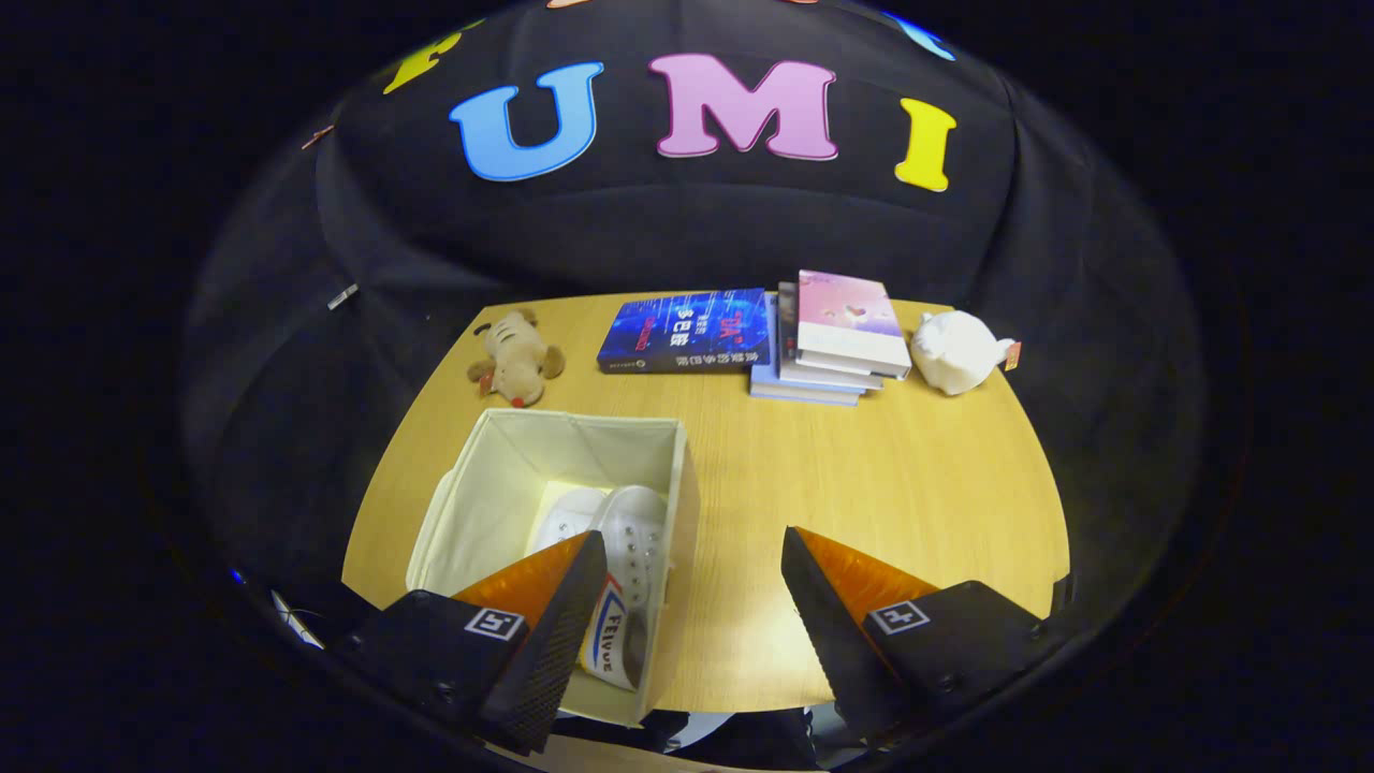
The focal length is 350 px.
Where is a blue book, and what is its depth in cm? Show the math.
Position in the image: (699, 331)
Endpoints: (605, 339), (767, 327)
Apparent size = sqrt((767 - 605)**2 + (339 - 327)**2) = 162 px
Real size ~ 26.2 cm
Depth = focal length * real size / apparent size = 350 * 26.2 / 162 = 56.6 cm
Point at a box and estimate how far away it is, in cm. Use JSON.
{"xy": [531, 452], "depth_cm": 35.2}
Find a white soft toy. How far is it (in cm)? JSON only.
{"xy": [956, 350], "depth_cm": 42.6}
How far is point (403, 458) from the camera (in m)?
0.472
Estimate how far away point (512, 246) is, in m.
0.673
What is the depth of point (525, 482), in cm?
37.0
